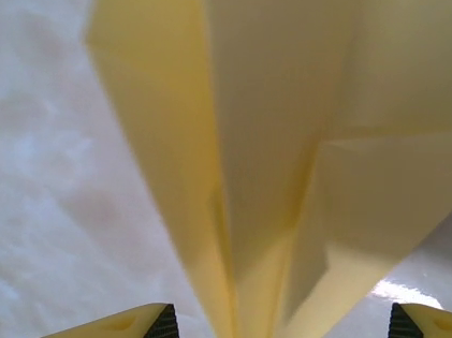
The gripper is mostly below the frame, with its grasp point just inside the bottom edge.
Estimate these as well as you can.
The plane at <346, 85> appears at a camera distance of 4.8 inches.
Relative to the jaws, the side-to-side position of the plane at <346, 85> is 0.7 inches to the right.
